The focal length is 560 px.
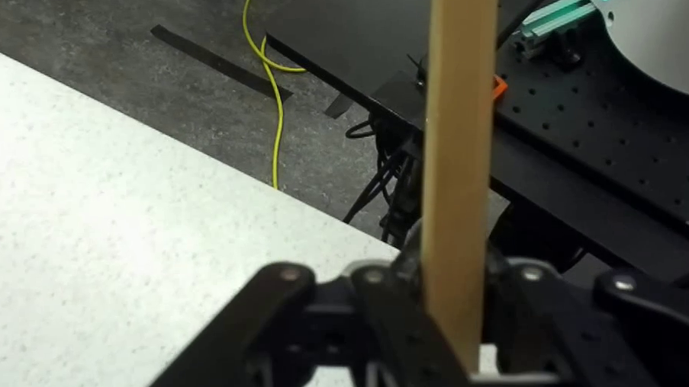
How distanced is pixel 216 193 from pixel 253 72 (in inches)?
49.99

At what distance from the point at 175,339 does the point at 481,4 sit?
0.207m

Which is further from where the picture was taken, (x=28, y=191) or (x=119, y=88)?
(x=119, y=88)

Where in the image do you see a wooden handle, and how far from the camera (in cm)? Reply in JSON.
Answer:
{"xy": [461, 94], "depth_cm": 13.4}

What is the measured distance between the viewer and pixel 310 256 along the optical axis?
0.292 m

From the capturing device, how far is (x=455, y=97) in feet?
0.440

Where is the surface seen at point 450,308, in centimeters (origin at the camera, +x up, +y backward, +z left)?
(-2.9, -14.1, -2.6)

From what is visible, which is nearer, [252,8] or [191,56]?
[191,56]

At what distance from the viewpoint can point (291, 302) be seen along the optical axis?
0.387 feet

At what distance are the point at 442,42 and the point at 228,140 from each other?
1.302 meters

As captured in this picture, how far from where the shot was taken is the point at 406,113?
440mm

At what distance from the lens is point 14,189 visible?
30.3cm

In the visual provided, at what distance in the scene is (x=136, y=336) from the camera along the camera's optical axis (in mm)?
263

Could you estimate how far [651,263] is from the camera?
377 mm

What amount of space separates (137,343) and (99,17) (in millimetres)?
1577

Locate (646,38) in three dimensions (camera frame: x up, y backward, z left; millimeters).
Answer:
(115, -414, -222)

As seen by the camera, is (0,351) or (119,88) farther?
(119,88)

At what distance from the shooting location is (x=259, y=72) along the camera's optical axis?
152.3 centimetres
